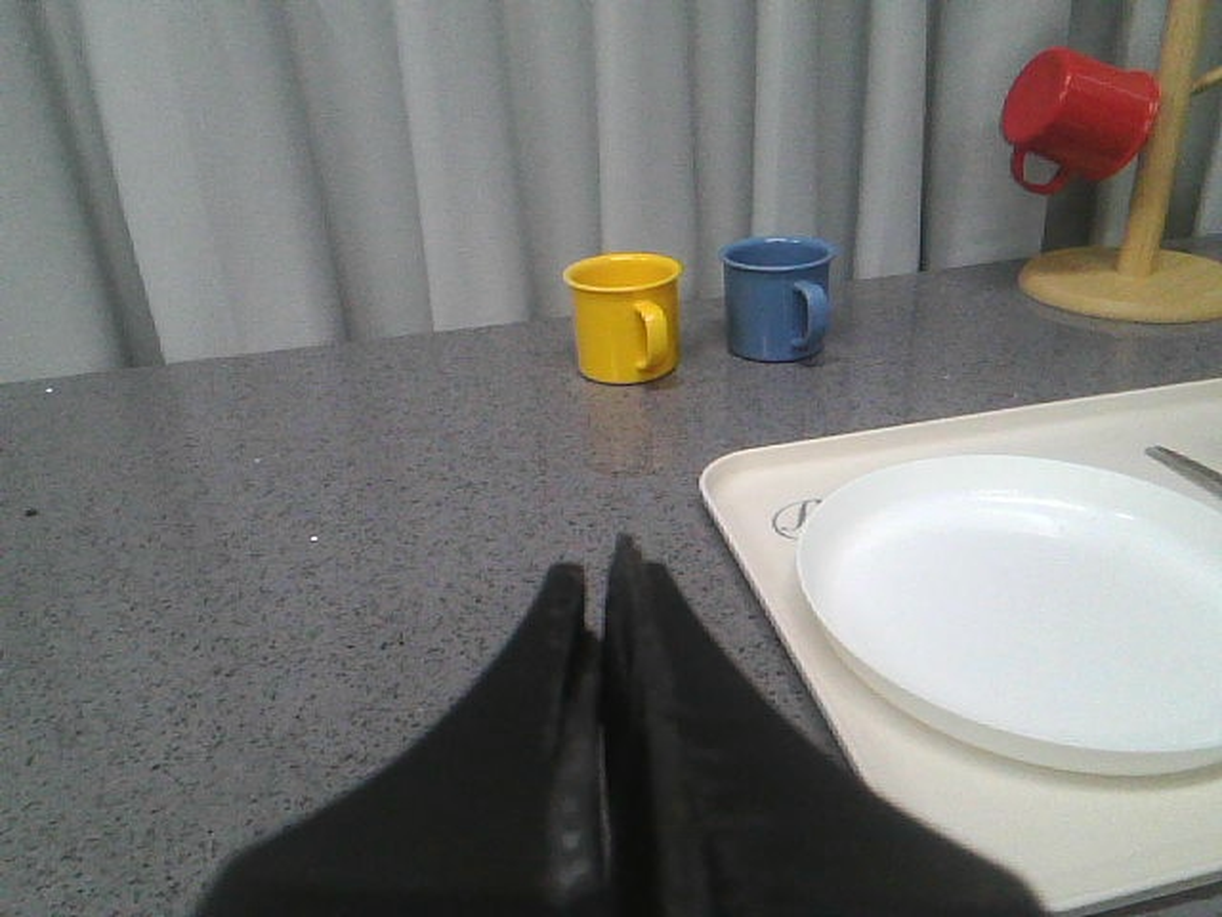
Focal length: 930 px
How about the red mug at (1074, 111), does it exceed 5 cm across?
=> Yep
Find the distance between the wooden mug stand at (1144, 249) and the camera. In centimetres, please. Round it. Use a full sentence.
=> The camera is separated from the wooden mug stand at (1144, 249) by 69 cm.
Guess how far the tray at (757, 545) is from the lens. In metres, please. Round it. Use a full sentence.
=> Measured from the camera, the tray at (757, 545) is 0.43 m away.
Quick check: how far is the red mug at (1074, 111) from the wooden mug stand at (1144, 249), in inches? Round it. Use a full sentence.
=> The real-world distance between the red mug at (1074, 111) and the wooden mug stand at (1144, 249) is approximately 6 in.
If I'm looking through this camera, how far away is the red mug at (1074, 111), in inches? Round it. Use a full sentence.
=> From the viewpoint of this photo, the red mug at (1074, 111) is 24 in away.
